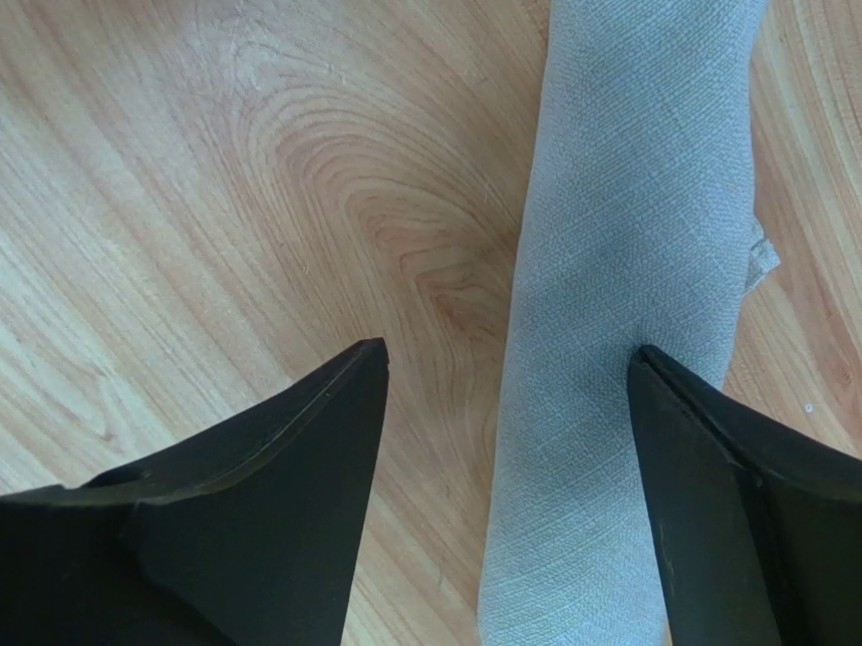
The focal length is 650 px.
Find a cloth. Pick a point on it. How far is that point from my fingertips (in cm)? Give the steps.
Where the fingertips would meet: pixel (507, 357), depth ≈ 14.9 cm
Cloth: pixel (644, 248), depth ≈ 14.4 cm
Forward = object depth - fingertip depth = 14.4 - 14.9 = -0.5 cm
Right of the fingertips ≈ 3.1 cm
Down from the fingertips ≈ -2.5 cm
Straight-line distance = √(forward² + right² + down²) = √((-0.5)² + 3.1² + (-2.5)²) = 4.0 cm
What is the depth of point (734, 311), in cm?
15.2
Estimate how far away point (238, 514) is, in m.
0.071
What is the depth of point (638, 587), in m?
0.161
